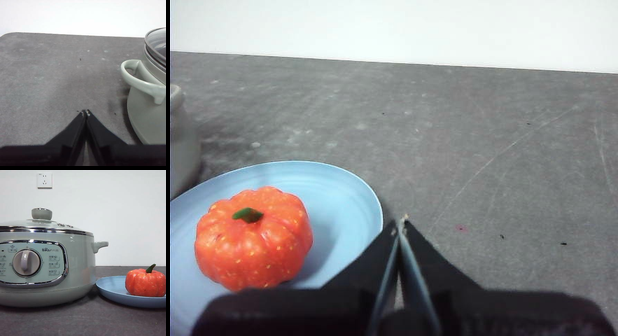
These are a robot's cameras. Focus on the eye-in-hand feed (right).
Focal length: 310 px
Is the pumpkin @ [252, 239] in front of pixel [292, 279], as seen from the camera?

yes

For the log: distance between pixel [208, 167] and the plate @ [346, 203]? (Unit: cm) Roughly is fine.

19

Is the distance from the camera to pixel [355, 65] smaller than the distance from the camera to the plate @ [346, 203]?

no

